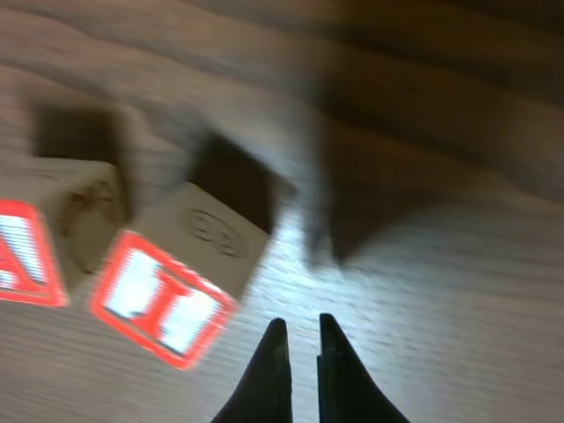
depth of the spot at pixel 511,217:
92 mm
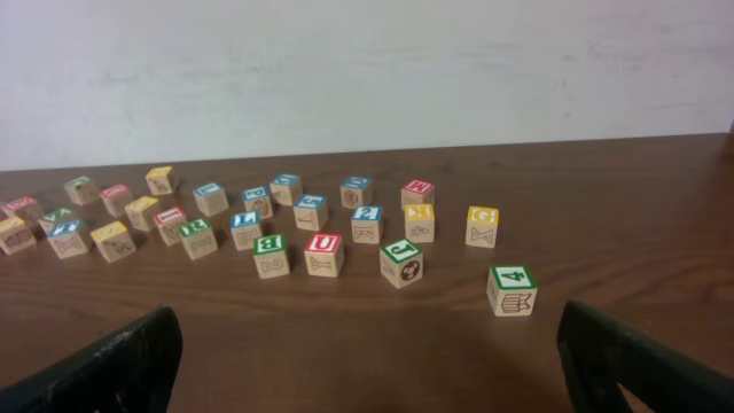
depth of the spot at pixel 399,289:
346 mm
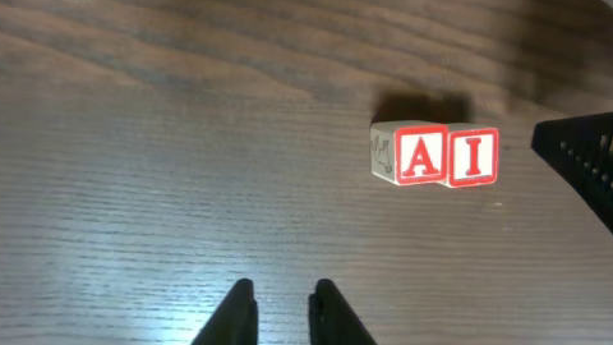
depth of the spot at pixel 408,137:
211 mm
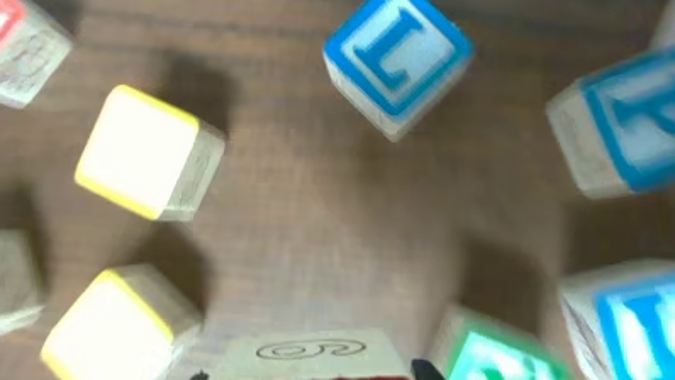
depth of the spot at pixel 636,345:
144 mm
